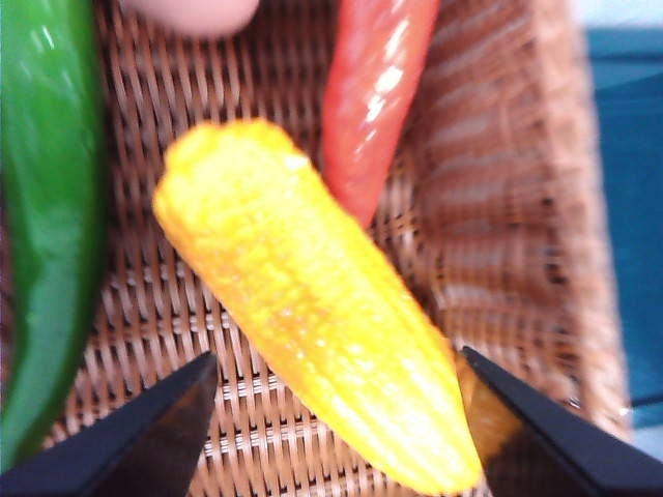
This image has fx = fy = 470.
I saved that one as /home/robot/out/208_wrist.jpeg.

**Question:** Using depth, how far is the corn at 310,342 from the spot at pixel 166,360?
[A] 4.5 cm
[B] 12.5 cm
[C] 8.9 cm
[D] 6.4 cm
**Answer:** D

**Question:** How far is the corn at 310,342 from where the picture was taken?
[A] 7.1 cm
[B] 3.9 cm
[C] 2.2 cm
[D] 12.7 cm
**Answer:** D

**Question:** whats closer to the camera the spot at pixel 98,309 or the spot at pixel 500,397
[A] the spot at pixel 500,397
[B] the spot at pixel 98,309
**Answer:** A

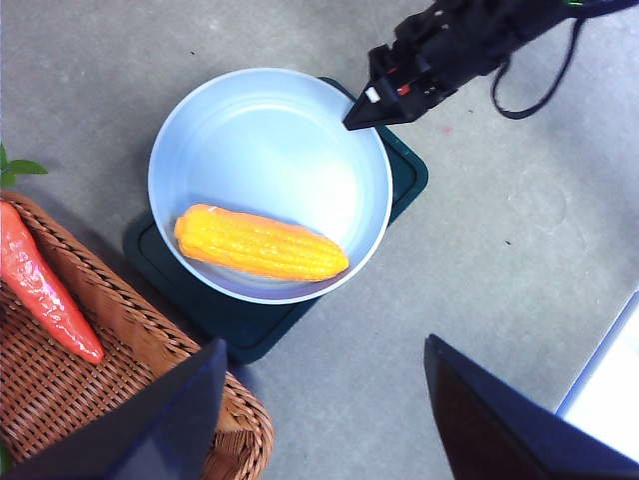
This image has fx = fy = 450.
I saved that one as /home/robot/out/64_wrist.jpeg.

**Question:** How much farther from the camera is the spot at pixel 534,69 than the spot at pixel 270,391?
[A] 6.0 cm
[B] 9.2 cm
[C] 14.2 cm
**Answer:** C

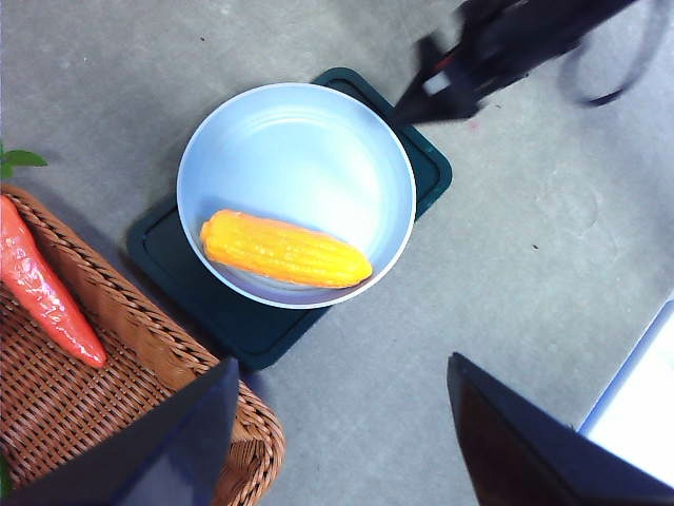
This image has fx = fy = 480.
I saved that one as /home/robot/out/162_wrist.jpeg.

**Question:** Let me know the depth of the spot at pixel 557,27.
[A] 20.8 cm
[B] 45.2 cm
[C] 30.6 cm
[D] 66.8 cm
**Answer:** C

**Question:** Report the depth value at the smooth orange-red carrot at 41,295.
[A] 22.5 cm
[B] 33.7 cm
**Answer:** B

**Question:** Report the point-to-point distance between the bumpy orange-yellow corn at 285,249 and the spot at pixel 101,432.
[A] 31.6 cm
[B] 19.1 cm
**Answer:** B

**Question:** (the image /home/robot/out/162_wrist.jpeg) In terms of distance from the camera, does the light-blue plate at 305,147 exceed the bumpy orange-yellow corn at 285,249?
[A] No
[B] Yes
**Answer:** B

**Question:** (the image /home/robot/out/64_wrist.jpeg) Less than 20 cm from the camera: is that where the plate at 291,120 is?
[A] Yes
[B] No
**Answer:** B

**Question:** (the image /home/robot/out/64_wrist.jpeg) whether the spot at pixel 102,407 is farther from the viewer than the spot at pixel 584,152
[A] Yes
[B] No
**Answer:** B

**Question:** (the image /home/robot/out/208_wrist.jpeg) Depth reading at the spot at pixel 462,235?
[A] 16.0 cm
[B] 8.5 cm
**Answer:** A

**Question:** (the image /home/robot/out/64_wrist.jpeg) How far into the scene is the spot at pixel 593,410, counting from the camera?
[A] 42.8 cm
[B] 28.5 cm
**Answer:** A

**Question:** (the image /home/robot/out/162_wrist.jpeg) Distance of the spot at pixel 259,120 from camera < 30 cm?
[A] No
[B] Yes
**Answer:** A

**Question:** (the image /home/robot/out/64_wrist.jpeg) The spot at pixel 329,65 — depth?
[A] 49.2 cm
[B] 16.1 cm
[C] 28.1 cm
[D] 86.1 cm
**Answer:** A

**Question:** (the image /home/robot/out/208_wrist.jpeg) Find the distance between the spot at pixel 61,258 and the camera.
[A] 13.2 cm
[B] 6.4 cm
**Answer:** A

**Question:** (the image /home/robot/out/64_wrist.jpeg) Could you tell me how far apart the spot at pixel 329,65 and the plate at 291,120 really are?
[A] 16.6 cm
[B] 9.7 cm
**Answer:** B

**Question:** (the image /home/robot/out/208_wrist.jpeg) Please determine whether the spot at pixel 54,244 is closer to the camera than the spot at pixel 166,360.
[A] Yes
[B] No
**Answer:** A

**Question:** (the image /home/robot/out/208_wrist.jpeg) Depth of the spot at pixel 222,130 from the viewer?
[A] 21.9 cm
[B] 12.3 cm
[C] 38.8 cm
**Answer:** B

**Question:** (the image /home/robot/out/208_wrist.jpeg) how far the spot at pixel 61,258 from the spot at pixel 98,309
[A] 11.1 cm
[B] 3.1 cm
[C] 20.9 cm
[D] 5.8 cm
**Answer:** B

